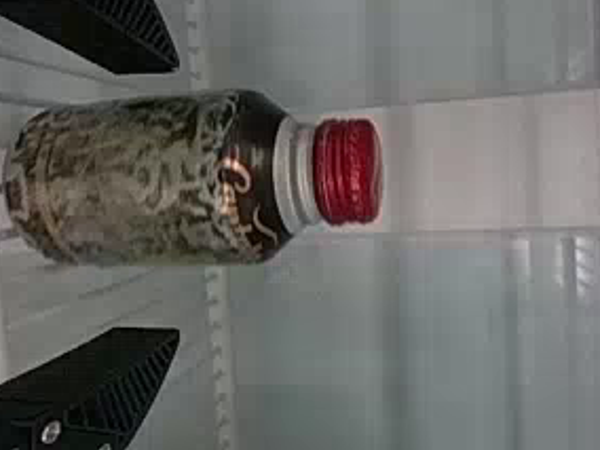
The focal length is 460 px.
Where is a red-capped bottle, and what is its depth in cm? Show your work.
Position in the image: (157, 180)
Edge pixels: (192, 96), (194, 263)
Span in the image = √((194 - 192)² + (263 - 96)²) = 167 px
True span ≈ 5.8 cm
Distance from the camera = focal length · true span / span in the image = 460 · 5.8 / 167 = 16.0 cm
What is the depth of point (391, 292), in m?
0.321
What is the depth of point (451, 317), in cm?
31.4
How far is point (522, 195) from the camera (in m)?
0.282
